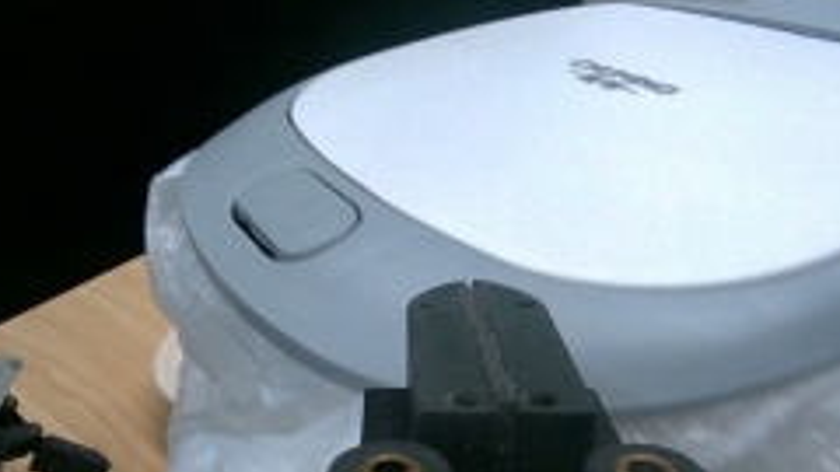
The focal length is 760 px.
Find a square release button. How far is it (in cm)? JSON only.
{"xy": [295, 211], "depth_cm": 16.7}
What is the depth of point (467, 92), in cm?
20.7
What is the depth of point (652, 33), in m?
0.23
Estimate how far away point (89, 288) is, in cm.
65.6
